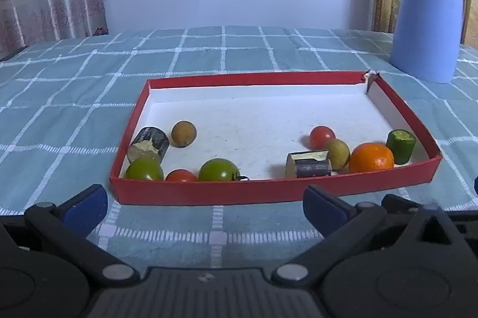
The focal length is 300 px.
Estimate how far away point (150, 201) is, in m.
0.238
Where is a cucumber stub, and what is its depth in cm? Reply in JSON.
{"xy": [401, 142], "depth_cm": 24.9}
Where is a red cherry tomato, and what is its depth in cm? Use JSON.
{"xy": [321, 133], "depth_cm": 28.4}
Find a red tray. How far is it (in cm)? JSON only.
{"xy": [250, 119], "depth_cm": 34.7}
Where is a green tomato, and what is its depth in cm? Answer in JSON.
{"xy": [219, 169], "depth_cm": 23.6}
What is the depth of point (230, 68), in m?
0.487
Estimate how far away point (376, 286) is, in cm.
4.9
